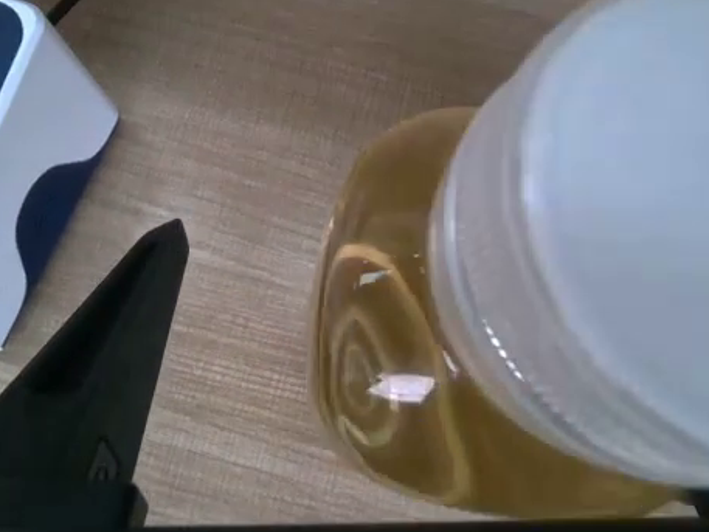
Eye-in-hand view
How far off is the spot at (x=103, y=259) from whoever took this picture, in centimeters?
About 19.2cm from the camera.
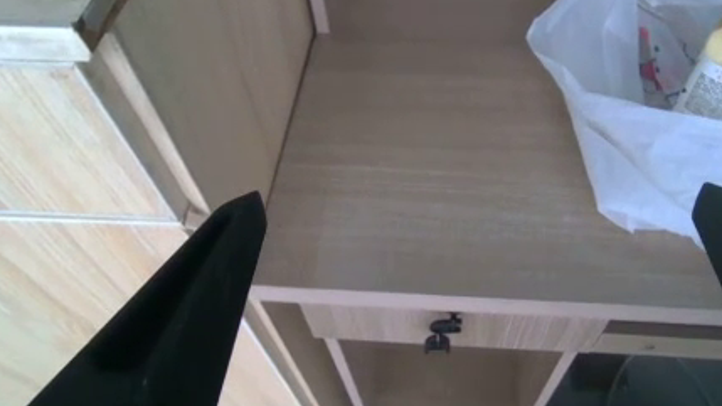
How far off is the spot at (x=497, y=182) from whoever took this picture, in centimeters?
About 50.3cm from the camera.
